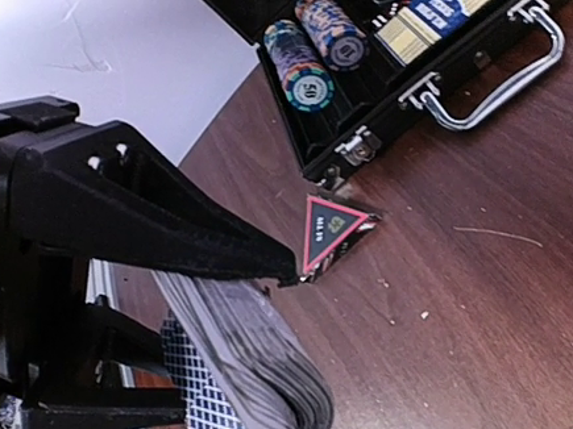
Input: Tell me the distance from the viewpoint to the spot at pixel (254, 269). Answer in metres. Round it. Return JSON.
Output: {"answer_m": 0.12}
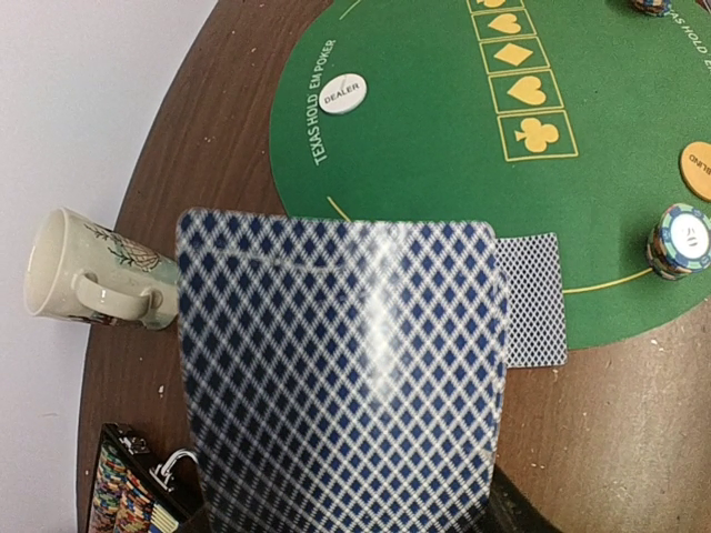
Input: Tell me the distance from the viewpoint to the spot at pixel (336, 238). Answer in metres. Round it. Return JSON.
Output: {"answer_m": 0.06}
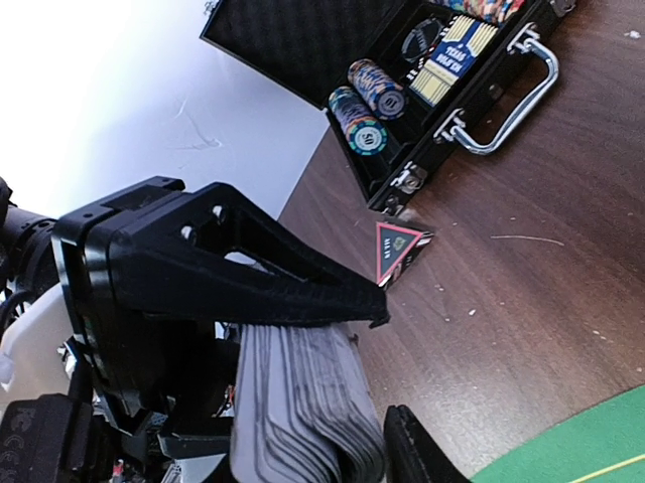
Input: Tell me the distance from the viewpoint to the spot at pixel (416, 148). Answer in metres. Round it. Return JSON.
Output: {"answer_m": 0.26}
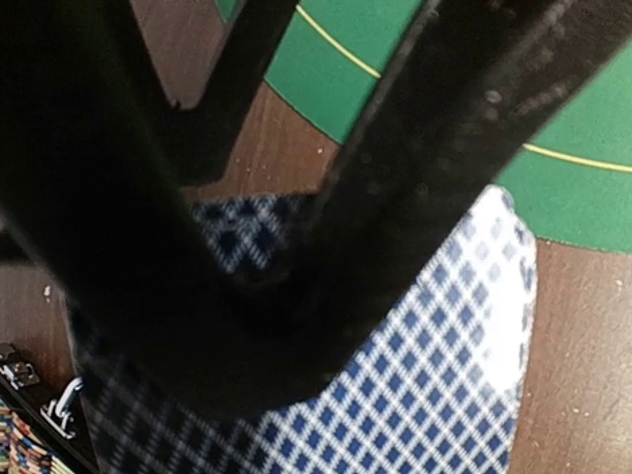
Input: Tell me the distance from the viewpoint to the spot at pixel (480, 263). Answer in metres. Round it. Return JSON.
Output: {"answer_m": 0.06}
